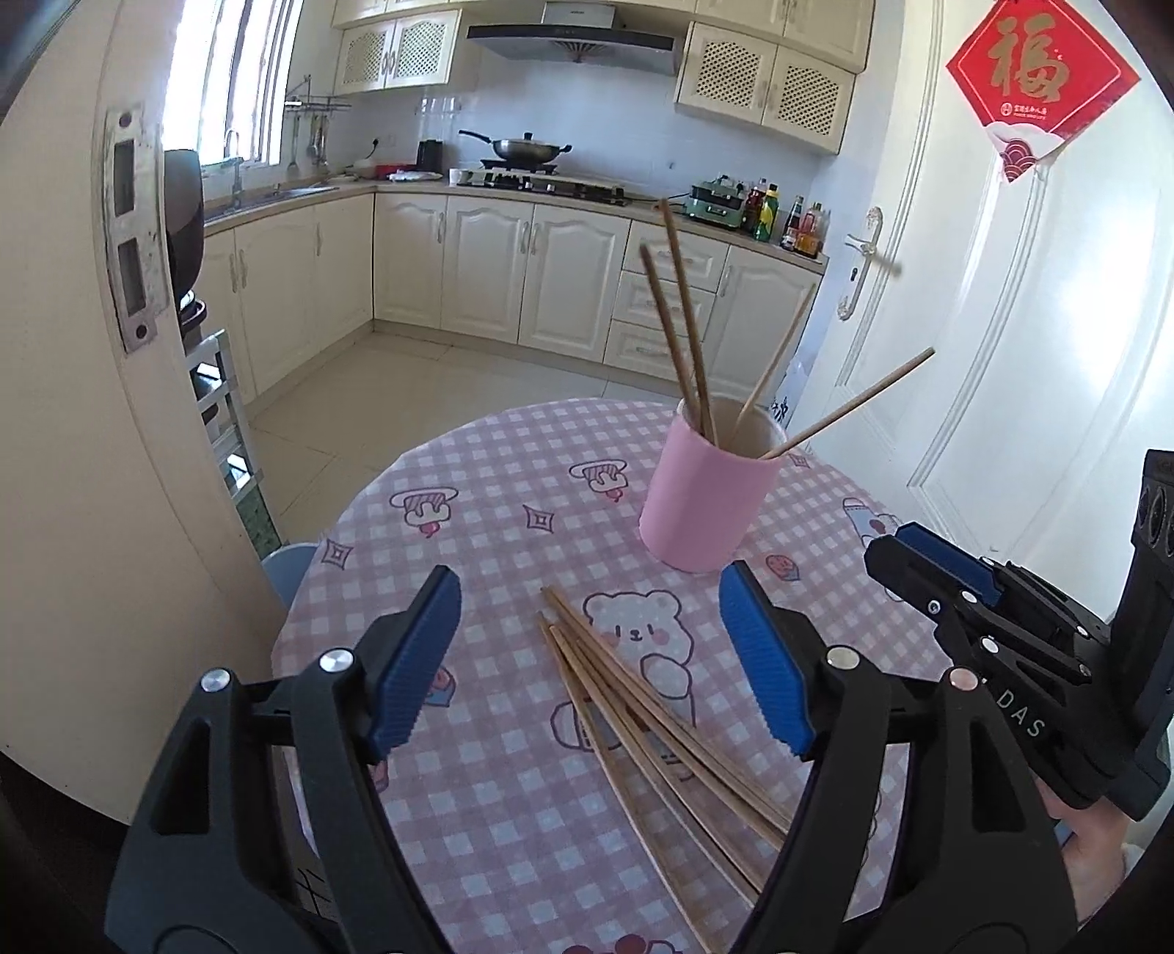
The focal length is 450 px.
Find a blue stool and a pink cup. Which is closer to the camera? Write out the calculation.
Blue stool: pixel (287, 564), depth ≈ 72.1 cm
Pink cup: pixel (706, 494), depth ≈ 27.7 cm
Comparison: 27.7 < 72.1
Answer: pink cup
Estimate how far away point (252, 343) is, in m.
1.267
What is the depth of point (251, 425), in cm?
135.6
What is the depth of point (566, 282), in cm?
181.7
